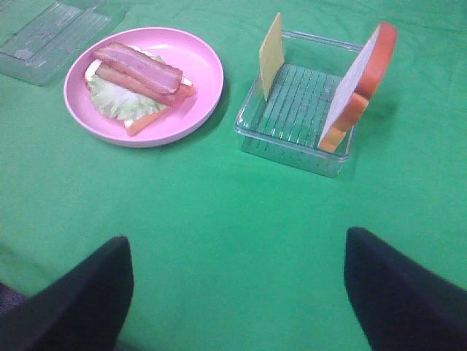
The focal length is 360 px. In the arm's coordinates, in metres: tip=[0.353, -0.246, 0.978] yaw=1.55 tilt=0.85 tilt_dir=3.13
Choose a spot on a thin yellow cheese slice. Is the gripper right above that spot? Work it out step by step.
Thin yellow cheese slice: at (272, 55)
Spot straight below the gripper: (229, 320)
Offset right in the picture ~ 0.059 m
Offset up in the picture ~ 0.328 m
Picture right, in the arm's axes = (cos(yaw), sin(yaw)) = (cos(1.55), sin(1.55)) = (0.021, 1.000)
Picture up, in the arm's axes = (-sin(yaw), cos(yaw)) = (-1.000, 0.021)
Move = offset right * picture right + offset up * picture up = 0.059 * (0.021, 1.000) + 0.328 * (-1.000, 0.021) = (-0.327, 0.066) m
Target = tip + move = (0.353, -0.246) + (-0.327, 0.066) = (0.026, -0.180) m
Length of the move = sqrt((-0.327)**2 + 0.066**2) = 0.334 m
Lined up (within 0.02 m)? 0.334 >= 0.02, so no
